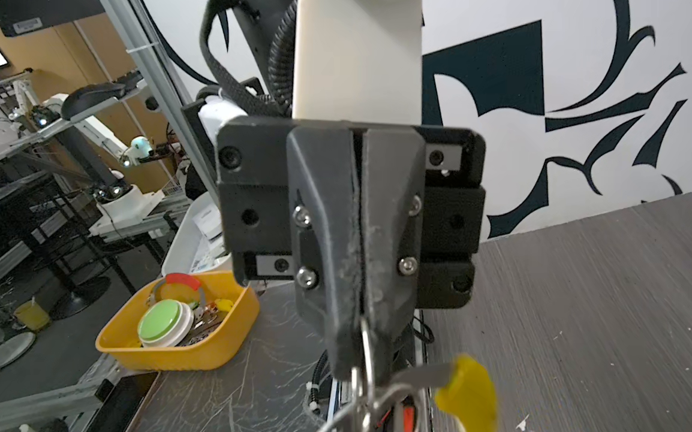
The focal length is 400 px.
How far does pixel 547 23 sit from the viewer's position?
565 mm

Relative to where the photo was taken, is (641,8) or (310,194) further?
(641,8)

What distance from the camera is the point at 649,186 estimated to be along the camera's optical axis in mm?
661

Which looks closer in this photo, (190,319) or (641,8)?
(641,8)

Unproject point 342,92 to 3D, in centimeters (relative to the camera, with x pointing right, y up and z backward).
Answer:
(0.0, 4.1, -15.2)

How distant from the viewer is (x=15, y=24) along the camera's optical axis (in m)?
0.604

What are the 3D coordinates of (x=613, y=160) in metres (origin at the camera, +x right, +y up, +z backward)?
(0.464, 0.090, -0.649)

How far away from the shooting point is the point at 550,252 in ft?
1.939

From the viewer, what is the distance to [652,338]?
420 millimetres

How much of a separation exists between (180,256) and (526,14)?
729mm

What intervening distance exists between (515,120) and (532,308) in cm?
29.1

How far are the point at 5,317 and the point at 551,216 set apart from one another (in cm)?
314.0

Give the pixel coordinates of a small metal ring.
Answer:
(367,346)

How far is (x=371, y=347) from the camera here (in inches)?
3.23

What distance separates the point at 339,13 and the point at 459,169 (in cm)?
6.9

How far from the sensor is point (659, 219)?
56.4cm

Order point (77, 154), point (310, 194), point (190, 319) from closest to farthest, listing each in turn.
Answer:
point (310, 194) < point (190, 319) < point (77, 154)

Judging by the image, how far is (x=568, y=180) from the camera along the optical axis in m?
0.675

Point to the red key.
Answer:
(408,430)

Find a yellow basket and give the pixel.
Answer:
[178, 328]
